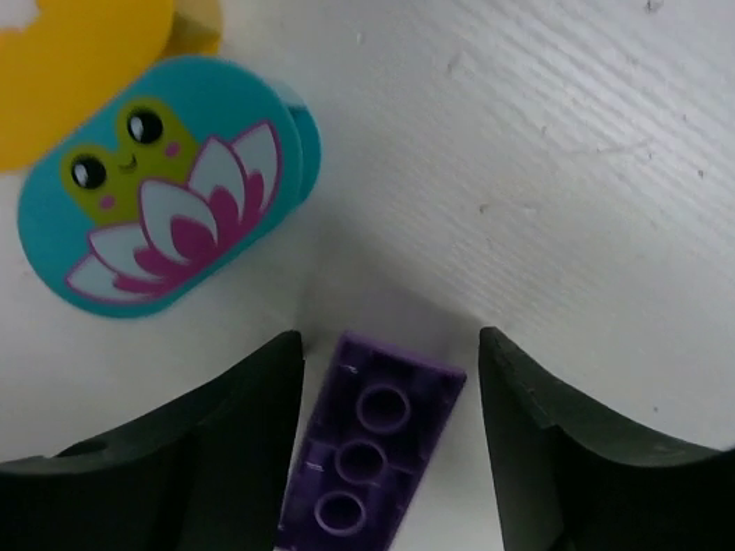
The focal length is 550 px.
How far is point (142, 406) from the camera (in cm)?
15.6
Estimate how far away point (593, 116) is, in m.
0.139
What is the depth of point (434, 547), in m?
0.171
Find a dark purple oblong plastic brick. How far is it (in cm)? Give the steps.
Location: (387, 401)
Opposite edges: (306, 436), (420, 477)
Apparent size = √((420 − 306)² + (477 − 436)²) = 121 px
Physical size ≈ 3.1 cm
Depth = focal length × physical size / apparent size = 550 × 3.1 / 121 = 14.1 cm
